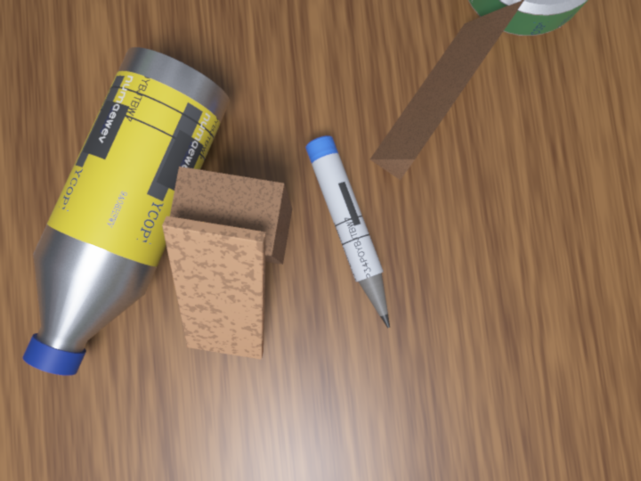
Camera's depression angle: 84 deg
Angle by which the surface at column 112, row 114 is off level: 26 deg
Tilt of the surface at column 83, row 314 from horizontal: 44 deg
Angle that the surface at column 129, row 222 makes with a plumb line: 56 deg
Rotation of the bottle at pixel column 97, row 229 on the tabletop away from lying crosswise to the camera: 68 deg
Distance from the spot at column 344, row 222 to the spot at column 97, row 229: 140 millimetres
